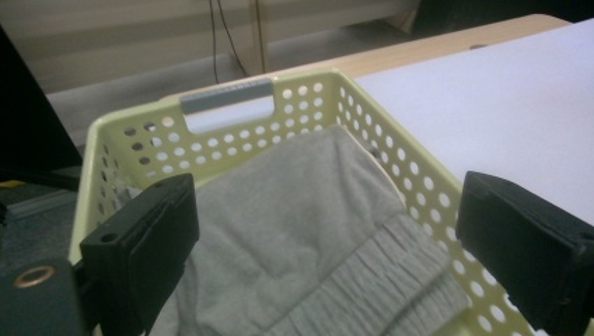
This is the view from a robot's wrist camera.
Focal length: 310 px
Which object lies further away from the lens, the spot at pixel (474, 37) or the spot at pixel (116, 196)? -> spot at pixel (474, 37)
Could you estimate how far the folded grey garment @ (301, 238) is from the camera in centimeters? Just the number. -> 21.1
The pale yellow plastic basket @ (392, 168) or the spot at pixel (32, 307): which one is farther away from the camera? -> pale yellow plastic basket @ (392, 168)
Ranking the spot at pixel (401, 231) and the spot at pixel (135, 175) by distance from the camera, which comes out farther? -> spot at pixel (135, 175)
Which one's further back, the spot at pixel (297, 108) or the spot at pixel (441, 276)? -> spot at pixel (297, 108)
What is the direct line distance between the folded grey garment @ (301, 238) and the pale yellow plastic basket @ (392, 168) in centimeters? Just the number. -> 8.6
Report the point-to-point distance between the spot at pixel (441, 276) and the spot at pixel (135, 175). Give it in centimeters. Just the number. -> 24.8
